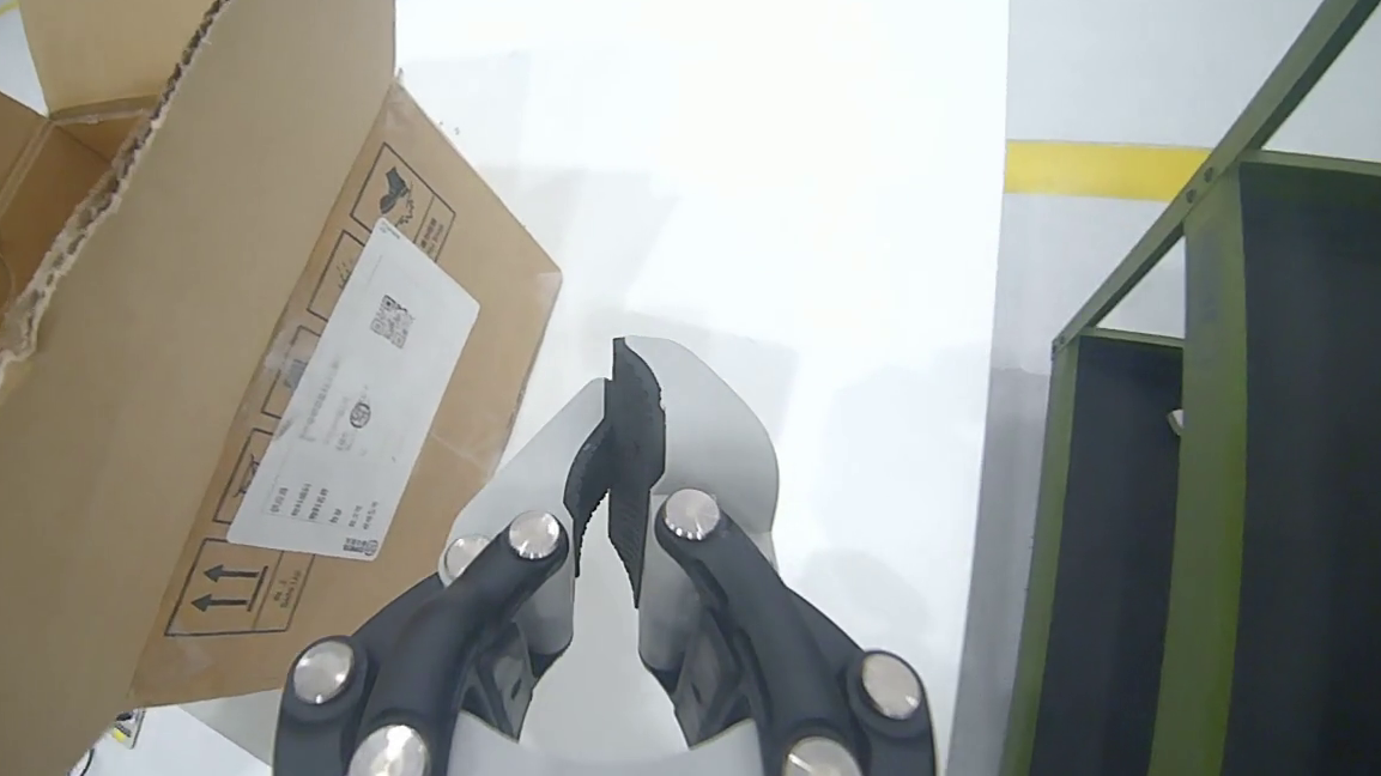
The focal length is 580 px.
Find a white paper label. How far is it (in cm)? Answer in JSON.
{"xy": [329, 482], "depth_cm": 21.8}
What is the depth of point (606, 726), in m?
0.268
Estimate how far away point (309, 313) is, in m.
0.192
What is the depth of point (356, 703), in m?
0.066
